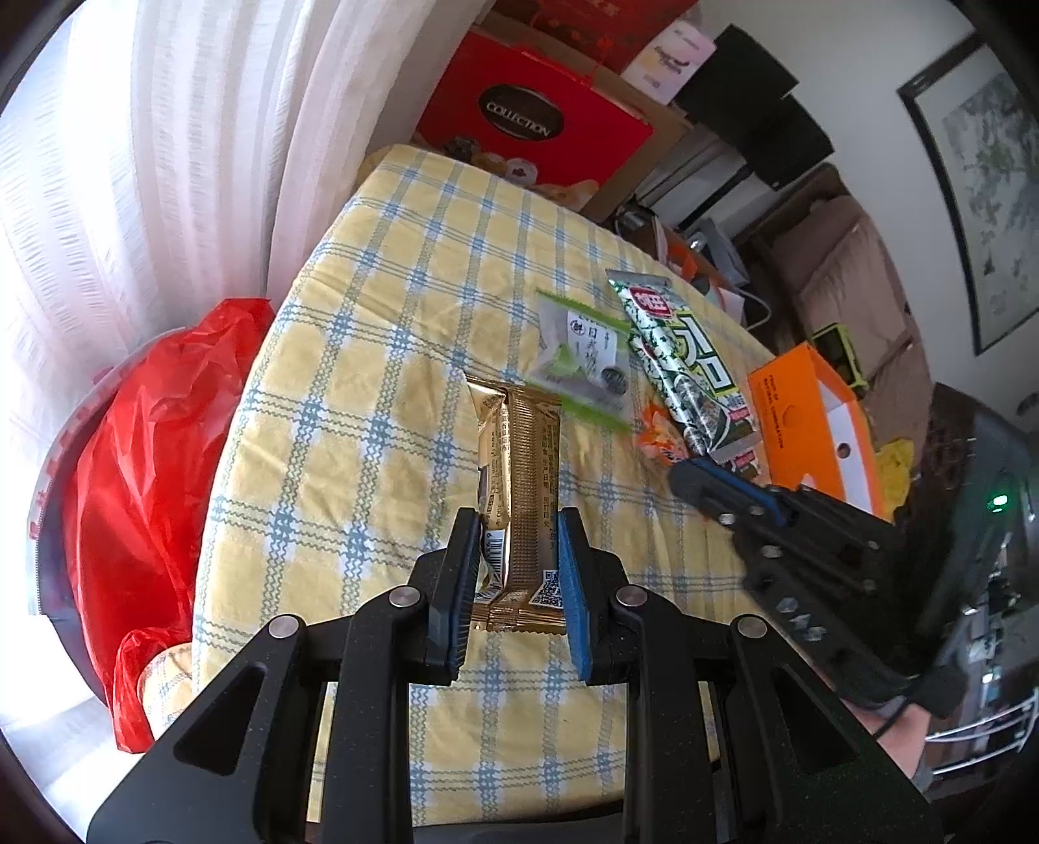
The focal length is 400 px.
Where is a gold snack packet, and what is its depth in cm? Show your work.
Position in the image: (517, 596)
Edge pixels: (478, 505), (557, 503)
Apparent size = √((557 - 478)² + (505 - 503)²) = 79 px
Physical size ≈ 2.4 cm
Depth = focal length × physical size / apparent size = 400 × 2.4 / 79 = 12.2 cm
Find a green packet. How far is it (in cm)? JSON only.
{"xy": [582, 364], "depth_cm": 20.6}
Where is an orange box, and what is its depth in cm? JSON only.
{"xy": [810, 414], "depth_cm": 27.4}
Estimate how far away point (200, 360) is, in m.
0.207
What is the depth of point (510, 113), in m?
0.411
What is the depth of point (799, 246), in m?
0.834
